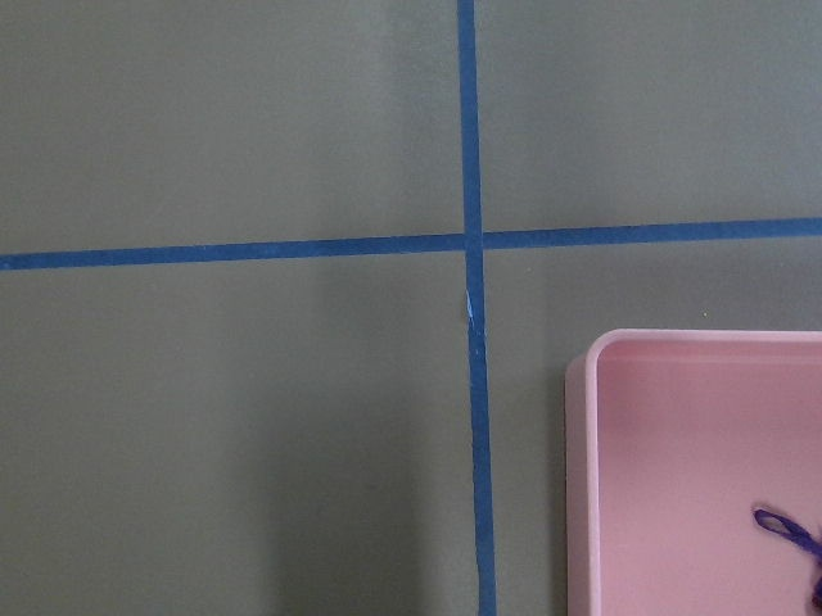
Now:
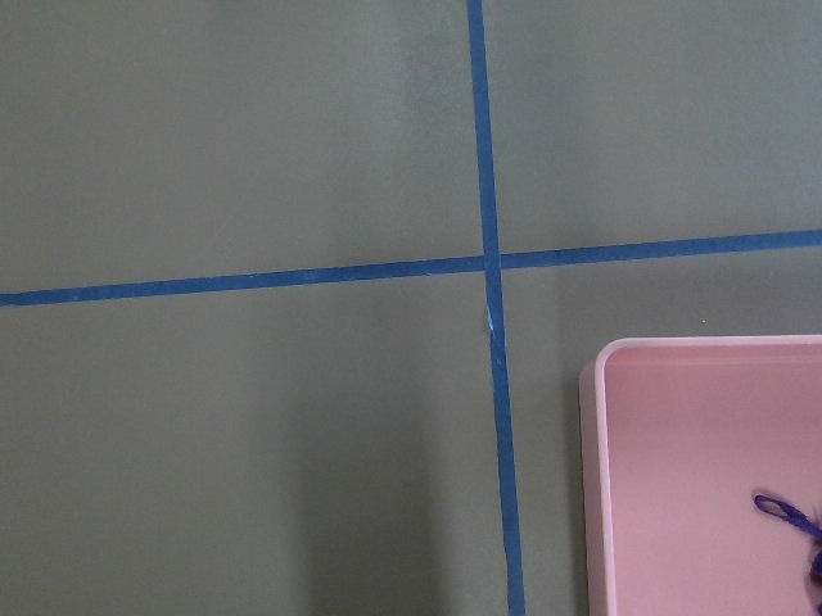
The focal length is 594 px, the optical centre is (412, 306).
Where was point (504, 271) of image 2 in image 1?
[486, 251]
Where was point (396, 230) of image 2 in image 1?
[368, 202]
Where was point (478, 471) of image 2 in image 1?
[450, 474]
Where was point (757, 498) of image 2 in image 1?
[757, 513]
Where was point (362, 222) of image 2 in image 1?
[331, 192]
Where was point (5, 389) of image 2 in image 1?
out of view
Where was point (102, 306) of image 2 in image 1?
[34, 276]
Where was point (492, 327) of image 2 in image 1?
[471, 314]
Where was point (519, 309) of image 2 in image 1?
[502, 295]
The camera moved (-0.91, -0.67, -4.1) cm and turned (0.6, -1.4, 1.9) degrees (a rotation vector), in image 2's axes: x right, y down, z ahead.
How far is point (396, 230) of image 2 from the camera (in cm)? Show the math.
Match in image 1: (368, 202)
Lens distortion: small
Without the rotation = (368, 202) rotated by (-0.6, 1.4, -1.9) degrees = (379, 210)
Disparity in y = 210 - 230 = -20 px
Pixels from centre = 210 - 306 = -96 px
Depth = (focal length · move down - pixels from centre · move ahead) / disparity = (594 · (-0.67) - (-96) · (-4.1)) / (-20) = (-397.98 - 393.6) / (-20) = -791.58 / (-20) = 39.6 cm
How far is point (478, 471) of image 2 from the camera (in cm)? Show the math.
Match in image 1: (450, 474)
Lens distortion: small
Without the rotation = (450, 474) rotated by (-0.6, 1.4, -1.9) degrees = (470, 479)
Disparity in x = 470 - 478 = -8 px, too small to triangulate
Depth ≈ 37.3 cm
